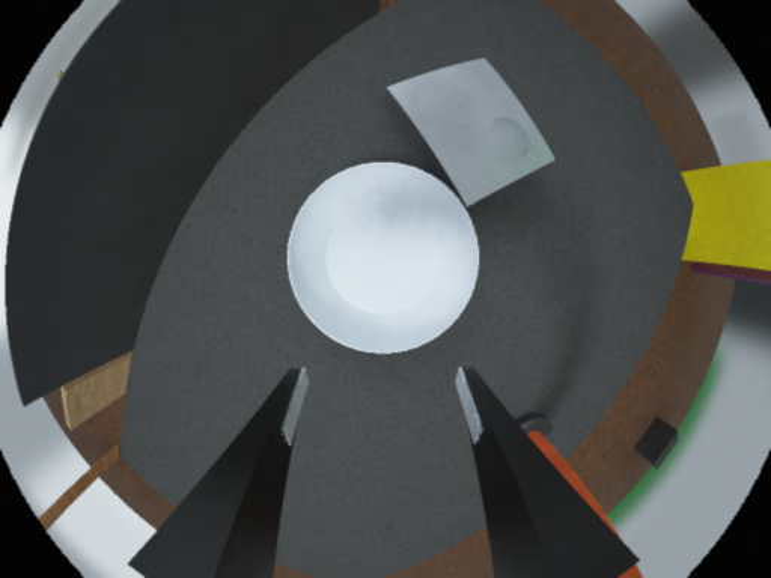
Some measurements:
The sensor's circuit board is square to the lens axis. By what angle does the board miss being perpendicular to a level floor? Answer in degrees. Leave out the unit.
82
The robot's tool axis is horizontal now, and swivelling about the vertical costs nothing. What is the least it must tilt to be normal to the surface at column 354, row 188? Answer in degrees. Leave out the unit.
38
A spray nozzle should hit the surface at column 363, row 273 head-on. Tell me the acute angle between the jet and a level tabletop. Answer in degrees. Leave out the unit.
90
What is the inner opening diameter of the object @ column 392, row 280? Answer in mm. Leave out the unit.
170
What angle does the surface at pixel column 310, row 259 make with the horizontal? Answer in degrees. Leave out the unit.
50
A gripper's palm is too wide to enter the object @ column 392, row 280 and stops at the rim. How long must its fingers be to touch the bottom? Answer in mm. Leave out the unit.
42
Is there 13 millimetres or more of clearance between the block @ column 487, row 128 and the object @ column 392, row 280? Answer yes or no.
no
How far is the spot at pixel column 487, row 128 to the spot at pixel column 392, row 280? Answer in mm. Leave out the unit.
189
